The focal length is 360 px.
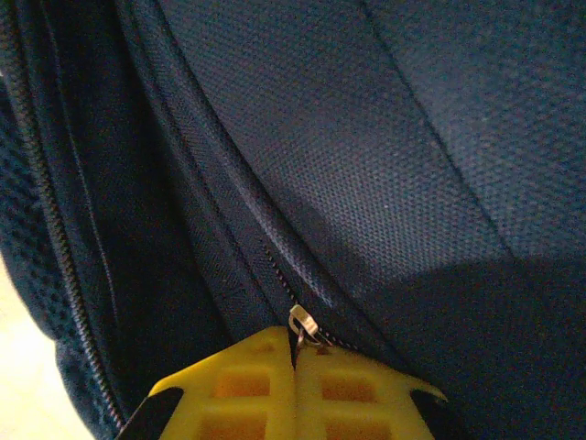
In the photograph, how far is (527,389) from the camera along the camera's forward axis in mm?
64

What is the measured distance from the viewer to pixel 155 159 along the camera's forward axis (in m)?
0.093

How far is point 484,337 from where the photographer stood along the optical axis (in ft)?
0.208

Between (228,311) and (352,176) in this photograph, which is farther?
(228,311)

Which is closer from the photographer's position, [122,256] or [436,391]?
[436,391]

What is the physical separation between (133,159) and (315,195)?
5.0cm

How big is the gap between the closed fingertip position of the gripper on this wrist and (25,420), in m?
0.184

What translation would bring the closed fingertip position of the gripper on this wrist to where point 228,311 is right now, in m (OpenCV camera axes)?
(-0.019, -0.008, 0.006)

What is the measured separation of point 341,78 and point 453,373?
0.058m

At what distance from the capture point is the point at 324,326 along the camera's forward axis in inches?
3.12

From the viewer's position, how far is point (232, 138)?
7.3 centimetres

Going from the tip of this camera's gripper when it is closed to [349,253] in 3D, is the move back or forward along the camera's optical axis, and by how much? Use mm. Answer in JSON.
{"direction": "back", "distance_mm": 25}

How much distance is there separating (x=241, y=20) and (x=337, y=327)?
62 mm

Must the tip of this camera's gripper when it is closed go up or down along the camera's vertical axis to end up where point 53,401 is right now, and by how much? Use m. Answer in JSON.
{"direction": "down", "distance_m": 0.058}

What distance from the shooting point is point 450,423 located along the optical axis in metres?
0.055

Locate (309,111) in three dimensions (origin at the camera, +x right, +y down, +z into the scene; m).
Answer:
(0.003, -0.018, 0.061)

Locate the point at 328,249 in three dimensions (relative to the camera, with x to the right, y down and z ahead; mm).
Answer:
(7, 6, 71)

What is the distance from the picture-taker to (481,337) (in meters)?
0.064

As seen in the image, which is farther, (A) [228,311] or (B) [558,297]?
(A) [228,311]

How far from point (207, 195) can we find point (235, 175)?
1.5 cm

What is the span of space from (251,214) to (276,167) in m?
0.016

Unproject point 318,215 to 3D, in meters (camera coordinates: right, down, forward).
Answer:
(0.005, -0.001, 0.069)

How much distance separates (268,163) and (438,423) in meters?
0.052

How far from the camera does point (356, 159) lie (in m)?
0.061

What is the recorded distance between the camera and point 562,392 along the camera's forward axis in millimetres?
61
